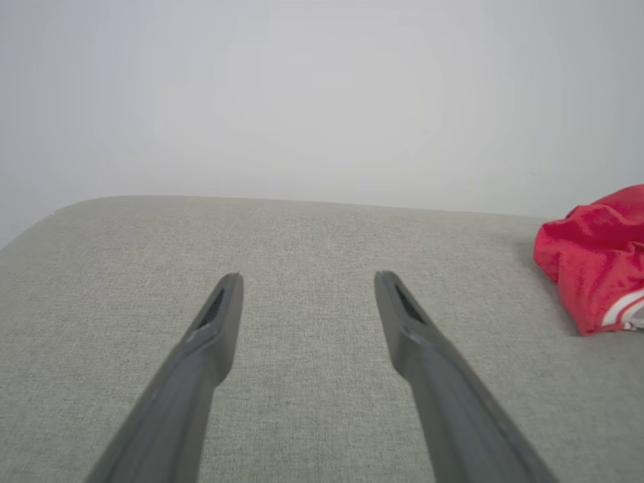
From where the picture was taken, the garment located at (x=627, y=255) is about 11.3in away.
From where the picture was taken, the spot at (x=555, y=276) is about 12.7in away.
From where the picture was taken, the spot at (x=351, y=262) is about 13.2in away.
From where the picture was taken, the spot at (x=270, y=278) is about 12.2in away.
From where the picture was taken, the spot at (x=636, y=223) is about 11.4in away.
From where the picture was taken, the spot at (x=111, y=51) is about 17.8in away.
